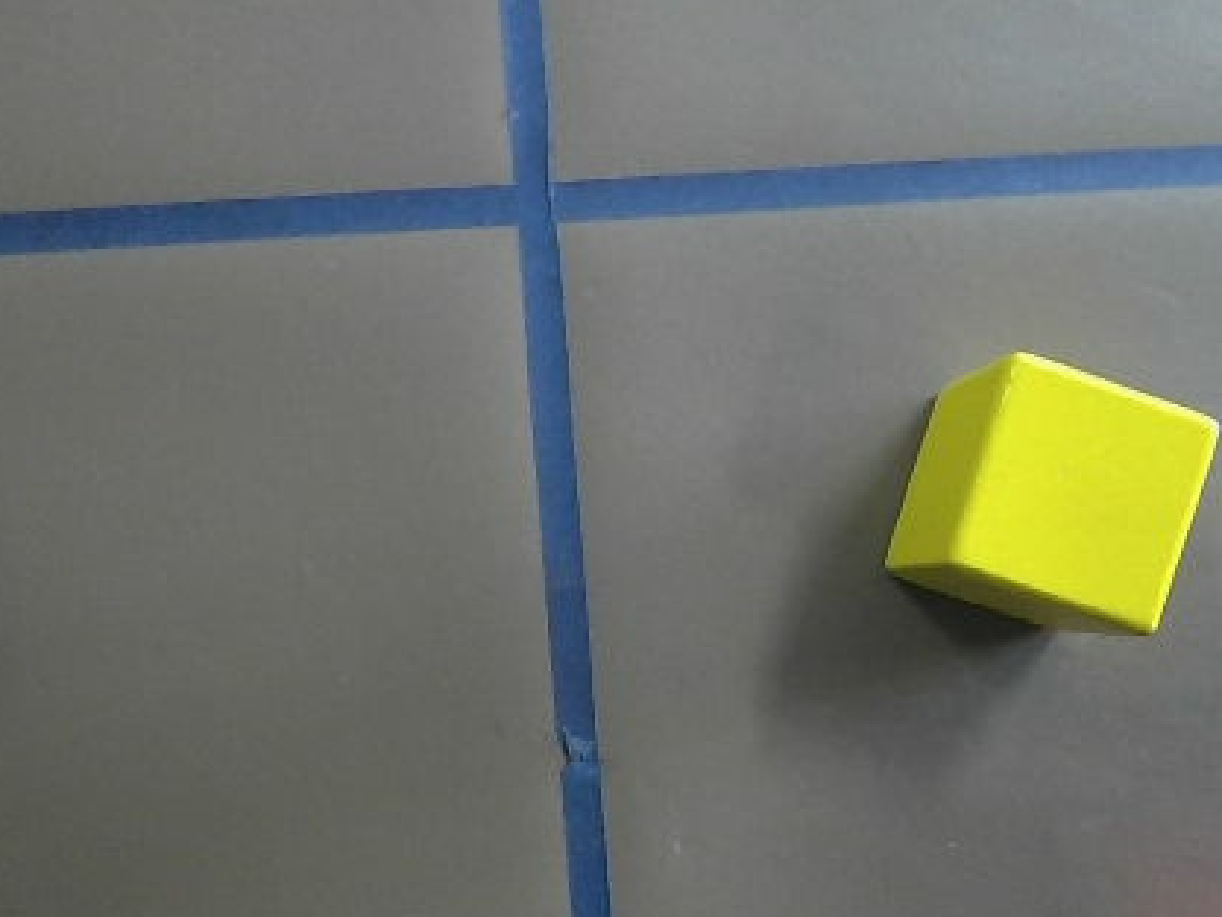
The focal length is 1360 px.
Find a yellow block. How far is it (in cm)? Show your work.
Position in the image: (1053, 490)
Opposite edges: (920, 451), (1184, 539)
Span in the image = sqrt((1184 - 920)**2 + (539 - 451)**2) = 278 px
Real span ~ 6.3 cm
Depth = focal length * real span / span in the image = 1360 * 6.3 / 278 = 30.8 cm
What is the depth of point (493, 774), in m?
0.334
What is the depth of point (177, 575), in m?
0.327
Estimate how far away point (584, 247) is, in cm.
33.1
